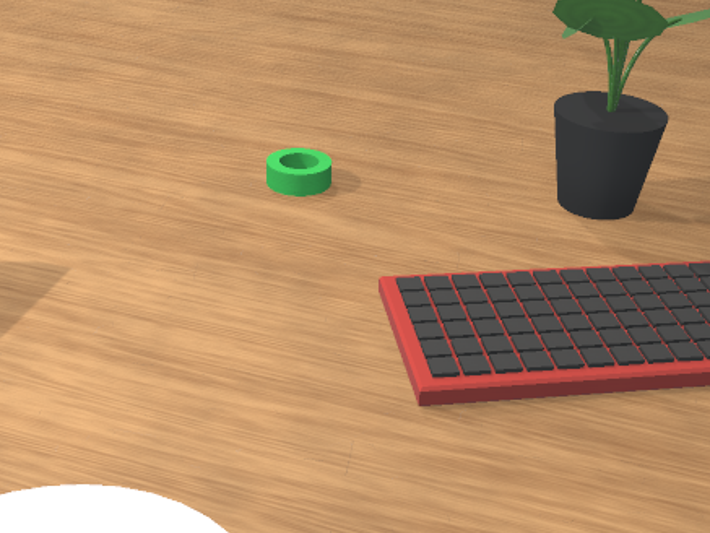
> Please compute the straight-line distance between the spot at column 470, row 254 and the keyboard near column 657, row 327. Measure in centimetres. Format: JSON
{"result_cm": 16.0}
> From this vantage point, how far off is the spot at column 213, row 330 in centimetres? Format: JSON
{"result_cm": 67.1}
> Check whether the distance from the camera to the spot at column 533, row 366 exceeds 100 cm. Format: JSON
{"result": false}
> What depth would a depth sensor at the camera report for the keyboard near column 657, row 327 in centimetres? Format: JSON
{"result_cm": 66.2}
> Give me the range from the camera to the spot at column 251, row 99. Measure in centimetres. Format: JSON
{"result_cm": 102.6}
